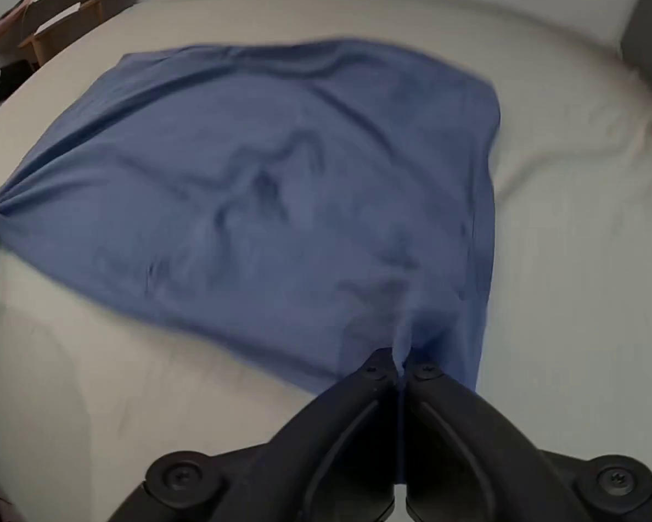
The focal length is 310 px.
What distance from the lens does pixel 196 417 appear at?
7.33 inches

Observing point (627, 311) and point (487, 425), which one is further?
point (627, 311)

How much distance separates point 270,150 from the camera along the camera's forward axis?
283 mm

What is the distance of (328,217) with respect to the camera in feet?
0.79

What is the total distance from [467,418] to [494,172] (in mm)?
278

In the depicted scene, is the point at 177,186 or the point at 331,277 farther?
the point at 177,186

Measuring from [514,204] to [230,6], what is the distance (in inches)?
34.14

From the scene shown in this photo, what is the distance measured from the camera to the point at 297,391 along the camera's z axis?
18.2cm

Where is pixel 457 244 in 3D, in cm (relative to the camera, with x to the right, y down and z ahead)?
(9.9, -1.1, 22.0)

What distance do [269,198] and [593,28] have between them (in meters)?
1.33

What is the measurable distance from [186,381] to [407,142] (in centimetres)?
27.9

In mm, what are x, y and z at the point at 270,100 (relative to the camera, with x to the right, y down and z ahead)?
(-72, -181, 331)

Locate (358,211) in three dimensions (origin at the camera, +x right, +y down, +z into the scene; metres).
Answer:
(0.025, -0.039, 0.242)

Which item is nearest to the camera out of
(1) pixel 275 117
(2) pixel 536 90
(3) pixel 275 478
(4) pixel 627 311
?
(3) pixel 275 478

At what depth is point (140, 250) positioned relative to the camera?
0.772 feet

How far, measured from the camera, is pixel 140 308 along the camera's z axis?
0.701 feet

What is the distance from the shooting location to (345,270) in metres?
0.21

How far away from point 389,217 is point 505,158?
16.8cm

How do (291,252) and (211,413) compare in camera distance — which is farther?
(291,252)

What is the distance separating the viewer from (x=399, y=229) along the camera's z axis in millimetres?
228

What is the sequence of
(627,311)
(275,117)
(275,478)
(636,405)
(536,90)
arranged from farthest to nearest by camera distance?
(536,90)
(275,117)
(627,311)
(636,405)
(275,478)

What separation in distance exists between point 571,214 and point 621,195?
0.11 metres

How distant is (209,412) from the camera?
188 mm
